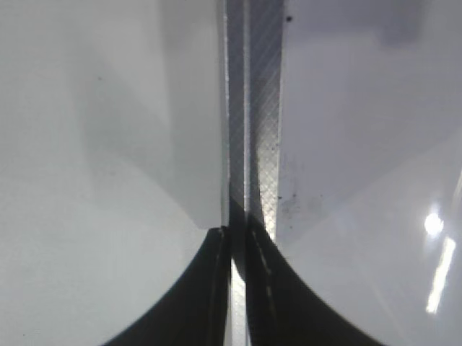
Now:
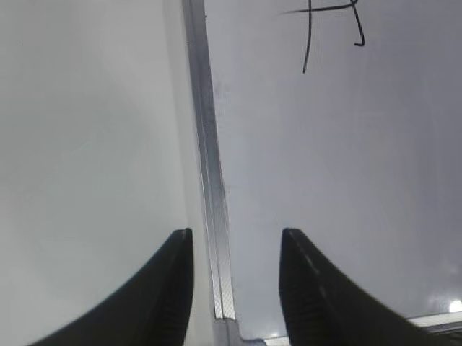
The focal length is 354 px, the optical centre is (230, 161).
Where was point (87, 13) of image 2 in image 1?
out of view
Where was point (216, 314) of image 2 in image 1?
out of view
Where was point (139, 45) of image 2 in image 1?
[115, 89]
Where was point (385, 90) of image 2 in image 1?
out of view
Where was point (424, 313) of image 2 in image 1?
out of view
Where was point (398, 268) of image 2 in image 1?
out of view
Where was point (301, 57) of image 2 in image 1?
out of view
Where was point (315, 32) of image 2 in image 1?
out of view
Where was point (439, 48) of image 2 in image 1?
out of view
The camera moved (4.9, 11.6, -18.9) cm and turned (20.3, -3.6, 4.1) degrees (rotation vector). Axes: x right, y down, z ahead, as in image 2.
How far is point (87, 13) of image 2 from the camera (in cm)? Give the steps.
Same point in image 1: out of view, so can't triangulate
Estimated depth ≈ 29.0 cm
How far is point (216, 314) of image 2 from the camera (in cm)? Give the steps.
Same point in image 1: out of view, so can't triangulate
Estimated depth ≈ 32.6 cm
